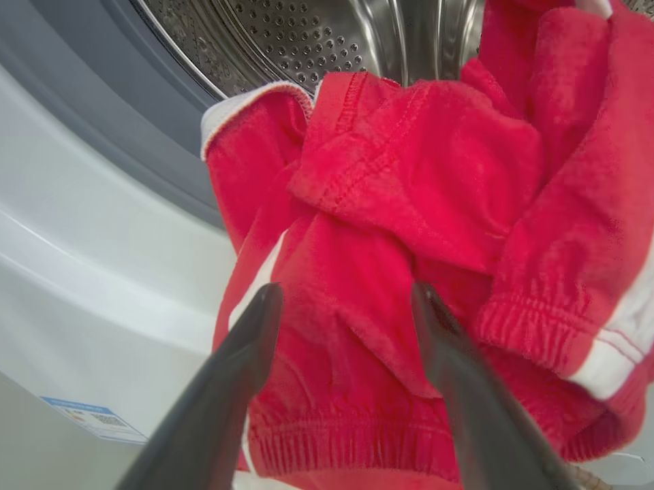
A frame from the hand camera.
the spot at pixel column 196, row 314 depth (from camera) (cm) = 17.6
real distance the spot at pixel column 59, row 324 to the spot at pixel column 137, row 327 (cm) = 4.4
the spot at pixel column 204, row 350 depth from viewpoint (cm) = 18.1
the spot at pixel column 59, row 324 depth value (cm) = 17.8
